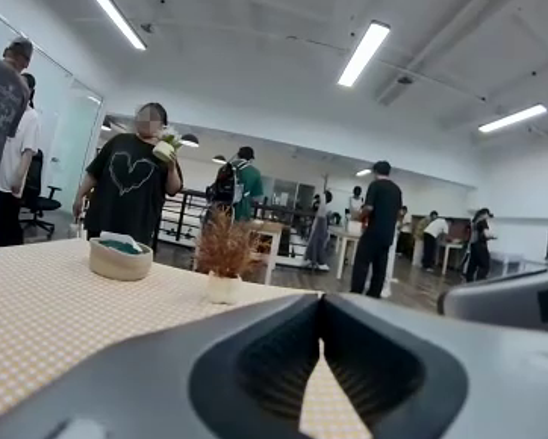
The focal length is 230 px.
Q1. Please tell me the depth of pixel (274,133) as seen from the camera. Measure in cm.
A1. Roughly 368 cm.

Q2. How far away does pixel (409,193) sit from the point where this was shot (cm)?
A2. About 463 cm from the camera.

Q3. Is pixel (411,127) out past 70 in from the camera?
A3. Yes

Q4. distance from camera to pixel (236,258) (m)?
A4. 0.63 m, roughly.

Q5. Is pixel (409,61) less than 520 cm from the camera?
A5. Yes

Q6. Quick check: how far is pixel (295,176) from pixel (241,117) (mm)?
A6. About 2085 mm apart.

